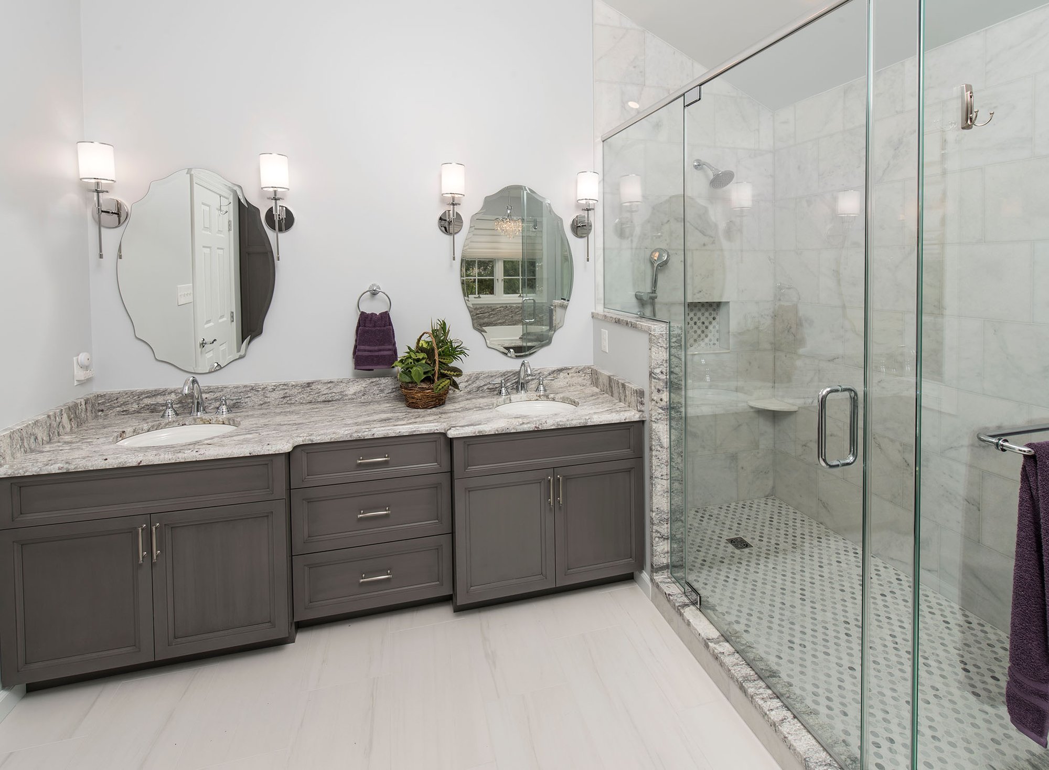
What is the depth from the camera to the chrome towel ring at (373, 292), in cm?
290.4
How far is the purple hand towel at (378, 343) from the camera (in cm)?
282.4
